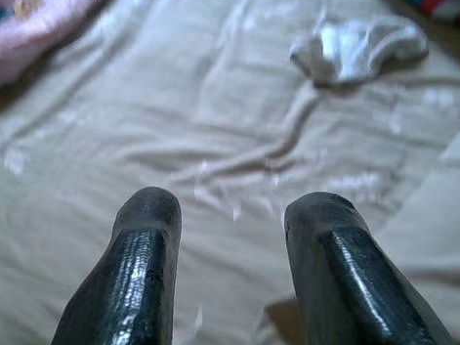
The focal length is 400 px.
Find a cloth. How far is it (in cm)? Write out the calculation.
Location: (357, 47)
Edges: (290, 49), (427, 49)
Size in pixels = 427 − 290 = 137 px
Actual size ≈ 22.0 cm
Distance = focal length × actual size ÷ size in pixels = 400 × 22.0 ÷ 137 = 64.2 cm
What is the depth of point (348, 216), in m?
0.079
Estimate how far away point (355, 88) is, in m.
0.593
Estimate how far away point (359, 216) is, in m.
0.082
